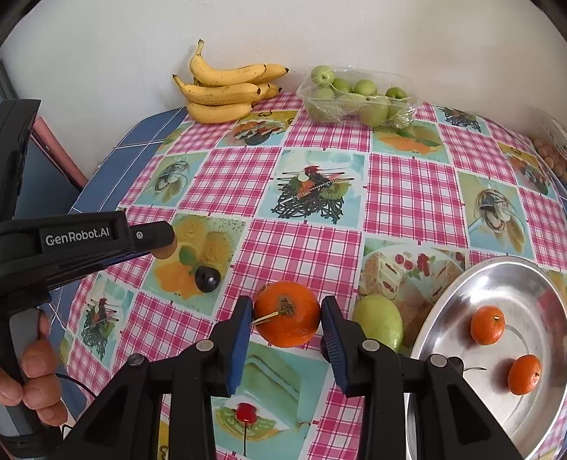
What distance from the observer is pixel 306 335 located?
0.110 metres

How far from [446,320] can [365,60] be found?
0.428 meters

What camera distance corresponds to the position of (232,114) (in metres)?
0.390

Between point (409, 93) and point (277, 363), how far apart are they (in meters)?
0.420

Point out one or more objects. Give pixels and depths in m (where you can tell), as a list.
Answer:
- dark plum (207, 279): 0.214 m
- green pear-like fruit (378, 320): 0.149 m
- silver plate (550, 410)

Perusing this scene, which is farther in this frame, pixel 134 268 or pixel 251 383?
pixel 134 268

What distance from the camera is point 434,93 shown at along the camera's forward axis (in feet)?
1.037

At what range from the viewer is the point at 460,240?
194 mm

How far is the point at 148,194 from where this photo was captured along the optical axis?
346mm

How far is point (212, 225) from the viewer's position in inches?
10.76

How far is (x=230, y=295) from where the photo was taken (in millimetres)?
221

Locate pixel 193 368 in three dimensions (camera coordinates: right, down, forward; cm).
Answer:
(-3.0, 4.5, 6.2)

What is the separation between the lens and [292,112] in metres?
0.382

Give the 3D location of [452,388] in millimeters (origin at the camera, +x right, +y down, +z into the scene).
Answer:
(56, 51, 47)

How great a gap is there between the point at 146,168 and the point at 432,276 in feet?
1.631

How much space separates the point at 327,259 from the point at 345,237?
0.098 feet

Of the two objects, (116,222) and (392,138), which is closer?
(116,222)

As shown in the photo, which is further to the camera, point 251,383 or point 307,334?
point 251,383
